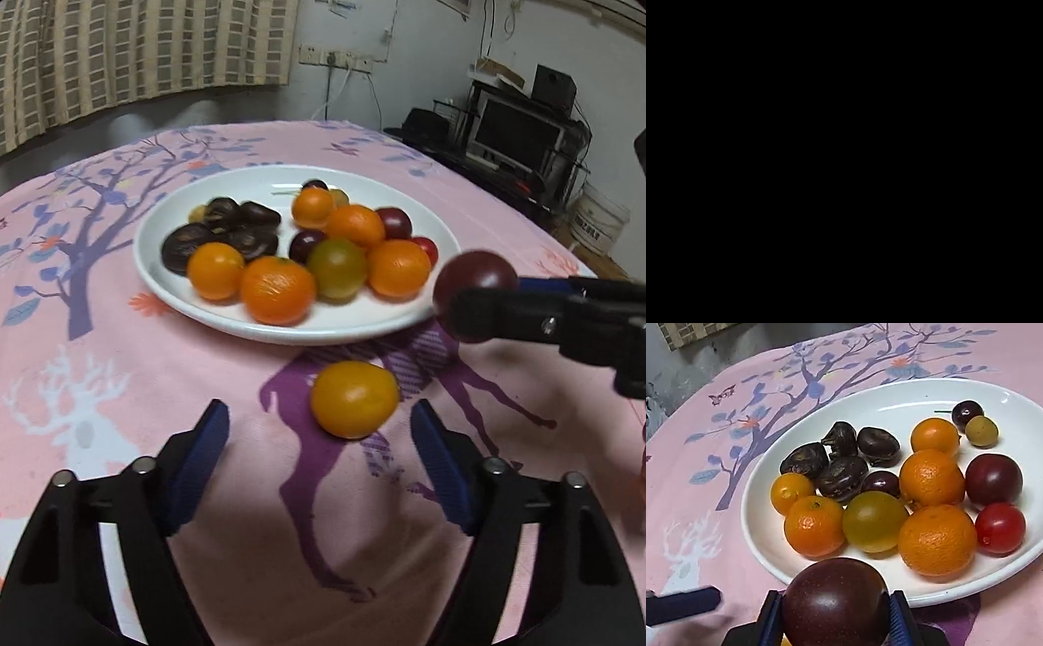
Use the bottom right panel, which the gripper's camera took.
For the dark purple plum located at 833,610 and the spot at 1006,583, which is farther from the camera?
spot at 1006,583
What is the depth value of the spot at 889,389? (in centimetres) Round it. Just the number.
34
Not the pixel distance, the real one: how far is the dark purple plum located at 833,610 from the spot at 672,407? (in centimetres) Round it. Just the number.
135
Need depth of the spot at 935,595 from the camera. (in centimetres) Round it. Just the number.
14
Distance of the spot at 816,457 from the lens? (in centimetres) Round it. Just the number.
28
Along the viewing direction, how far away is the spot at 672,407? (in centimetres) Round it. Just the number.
120
